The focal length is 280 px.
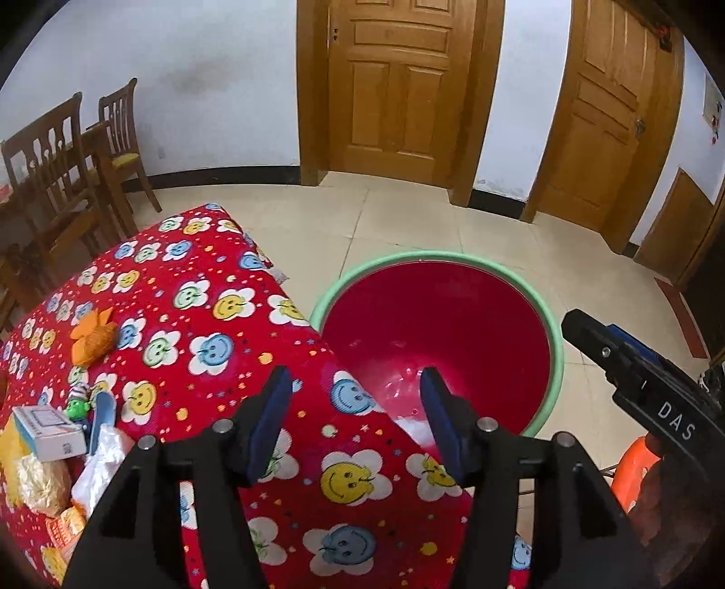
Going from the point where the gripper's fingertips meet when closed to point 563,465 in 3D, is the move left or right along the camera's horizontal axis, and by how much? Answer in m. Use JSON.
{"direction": "right", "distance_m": 0.055}

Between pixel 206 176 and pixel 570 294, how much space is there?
7.438 ft

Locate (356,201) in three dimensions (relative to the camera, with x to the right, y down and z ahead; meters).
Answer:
(-0.013, -0.531, 1.449)

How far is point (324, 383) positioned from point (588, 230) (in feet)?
7.34

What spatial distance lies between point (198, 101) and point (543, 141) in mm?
2000

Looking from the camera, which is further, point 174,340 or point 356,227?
point 356,227

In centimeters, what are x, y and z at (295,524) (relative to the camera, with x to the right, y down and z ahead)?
(-3.5, 12.2, 11.2)

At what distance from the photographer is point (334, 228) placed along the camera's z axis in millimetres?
1272

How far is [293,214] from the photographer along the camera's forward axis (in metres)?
1.36

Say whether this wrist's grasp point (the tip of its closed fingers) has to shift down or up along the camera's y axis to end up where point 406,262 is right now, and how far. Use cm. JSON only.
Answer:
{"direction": "up", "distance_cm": 7.8}

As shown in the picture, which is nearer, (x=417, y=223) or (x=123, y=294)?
(x=123, y=294)

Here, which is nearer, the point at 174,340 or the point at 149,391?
the point at 149,391

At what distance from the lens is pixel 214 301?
0.710 feet

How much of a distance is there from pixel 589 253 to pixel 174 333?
197.2 centimetres

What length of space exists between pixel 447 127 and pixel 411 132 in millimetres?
221

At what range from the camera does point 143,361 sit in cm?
17.1

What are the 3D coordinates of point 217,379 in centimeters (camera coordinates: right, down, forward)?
(-9.7, 5.5, 16.9)

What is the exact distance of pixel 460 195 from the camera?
1437mm

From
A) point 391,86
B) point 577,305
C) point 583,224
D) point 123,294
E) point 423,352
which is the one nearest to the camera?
point 123,294

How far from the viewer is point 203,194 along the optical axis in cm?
152.6

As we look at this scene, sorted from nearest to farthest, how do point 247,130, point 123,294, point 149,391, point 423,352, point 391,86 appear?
point 149,391
point 123,294
point 423,352
point 391,86
point 247,130

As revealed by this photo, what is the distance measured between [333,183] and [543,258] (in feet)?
4.19

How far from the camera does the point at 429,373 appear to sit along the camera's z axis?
0.352 feet

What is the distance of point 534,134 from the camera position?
1.05 metres

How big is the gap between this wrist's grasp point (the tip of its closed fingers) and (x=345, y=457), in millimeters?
58

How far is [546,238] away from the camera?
1.34 m

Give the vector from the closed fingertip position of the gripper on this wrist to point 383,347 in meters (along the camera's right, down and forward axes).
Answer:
(0.036, 0.037, 0.280)
